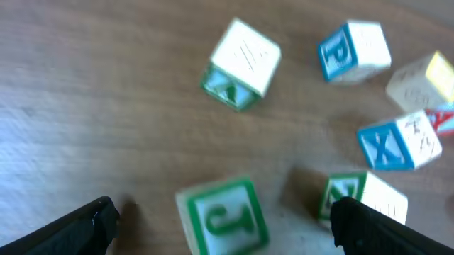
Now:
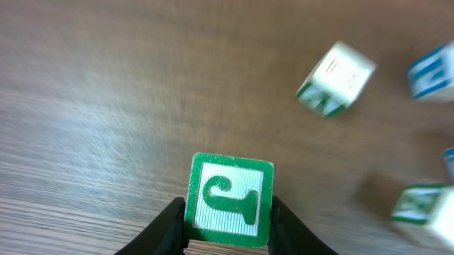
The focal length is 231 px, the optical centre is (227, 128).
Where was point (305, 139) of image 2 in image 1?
[216, 141]
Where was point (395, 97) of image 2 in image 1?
[308, 81]
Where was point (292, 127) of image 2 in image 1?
[199, 128]
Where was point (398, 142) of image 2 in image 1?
[316, 129]
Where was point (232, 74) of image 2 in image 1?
[109, 64]
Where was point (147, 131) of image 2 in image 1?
out of view
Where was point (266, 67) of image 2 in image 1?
[157, 53]
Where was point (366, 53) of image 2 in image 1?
[275, 33]
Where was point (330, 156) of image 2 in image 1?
[248, 157]
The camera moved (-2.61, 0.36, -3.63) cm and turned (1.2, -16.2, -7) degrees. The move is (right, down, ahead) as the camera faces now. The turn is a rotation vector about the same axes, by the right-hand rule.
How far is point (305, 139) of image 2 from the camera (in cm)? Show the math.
Match in image 1: (216, 141)
Lens distortion: small
With the camera's turn undone = (216, 141) rotated by (-1.2, 16.2, 7) degrees = (280, 149)
Parallax in x = 280 - 305 = -25 px
Pixels from centre = 280 - 227 = 53 px
Depth = (focal length × move right - pixels from centre × move ahead) / parallax = (231 × (-2.61) - 53 × (-3.63)) / (-25) = (-602.91 - (-192.39)) / (-25) = -410.52 / (-25) = 16.4 cm
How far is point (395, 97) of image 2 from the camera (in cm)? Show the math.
Match in image 1: (308, 81)
Lens distortion: small
With the camera's turn undone = (308, 81) rotated by (-1.2, 16.2, 7) degrees = (397, 95)
Parallax in x = 397 - 395 = 2 px, too small to triangulate
Depth ≈ 17.9 cm
